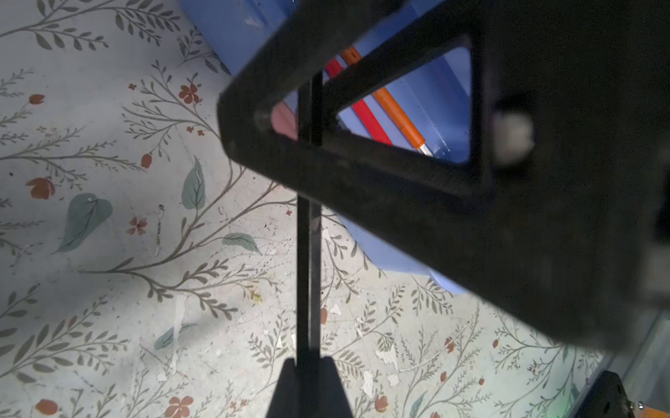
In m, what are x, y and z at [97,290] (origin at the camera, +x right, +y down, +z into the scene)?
(-0.132, 0.042, 0.147)

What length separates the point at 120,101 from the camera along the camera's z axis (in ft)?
0.538

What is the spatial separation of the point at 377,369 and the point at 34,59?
291 millimetres

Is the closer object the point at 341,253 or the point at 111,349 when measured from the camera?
the point at 111,349

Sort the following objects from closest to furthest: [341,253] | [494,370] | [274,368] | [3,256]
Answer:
1. [3,256]
2. [274,368]
3. [341,253]
4. [494,370]

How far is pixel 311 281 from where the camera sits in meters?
0.092

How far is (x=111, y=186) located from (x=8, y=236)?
51 mm

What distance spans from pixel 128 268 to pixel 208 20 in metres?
0.147

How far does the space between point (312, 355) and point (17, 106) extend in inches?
7.71

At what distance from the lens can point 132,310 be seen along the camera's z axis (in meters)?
0.154

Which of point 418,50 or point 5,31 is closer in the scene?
point 418,50

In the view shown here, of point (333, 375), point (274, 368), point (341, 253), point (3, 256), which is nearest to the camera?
point (333, 375)

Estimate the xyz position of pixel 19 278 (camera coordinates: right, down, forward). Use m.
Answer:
(-0.161, 0.033, 0.132)

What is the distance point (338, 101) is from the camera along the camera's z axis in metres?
0.102

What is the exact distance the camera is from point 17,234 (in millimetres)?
134

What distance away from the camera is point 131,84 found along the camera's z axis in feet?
0.552

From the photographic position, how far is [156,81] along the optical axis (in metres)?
0.176

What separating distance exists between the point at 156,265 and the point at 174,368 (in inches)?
2.27

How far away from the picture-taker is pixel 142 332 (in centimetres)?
15.5

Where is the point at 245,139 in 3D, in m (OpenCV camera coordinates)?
(-0.023, -0.016, 0.070)

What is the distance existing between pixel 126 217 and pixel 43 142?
2.21 inches

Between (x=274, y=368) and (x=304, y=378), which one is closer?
(x=304, y=378)

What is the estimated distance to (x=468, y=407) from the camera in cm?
26.6
